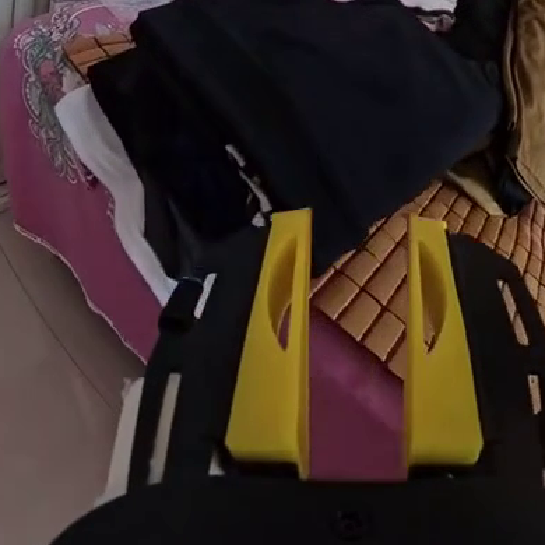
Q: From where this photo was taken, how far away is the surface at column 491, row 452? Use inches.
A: Maybe 2.3 inches.
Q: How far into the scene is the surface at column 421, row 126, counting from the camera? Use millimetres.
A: I'd say 338 millimetres.
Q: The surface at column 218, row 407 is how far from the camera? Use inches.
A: Looks like 2.9 inches.
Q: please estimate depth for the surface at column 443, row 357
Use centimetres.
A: That's 7.5 centimetres.
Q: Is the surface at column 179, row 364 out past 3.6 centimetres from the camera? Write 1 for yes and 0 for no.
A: 1
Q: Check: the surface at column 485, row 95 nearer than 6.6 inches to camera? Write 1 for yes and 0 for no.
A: 0
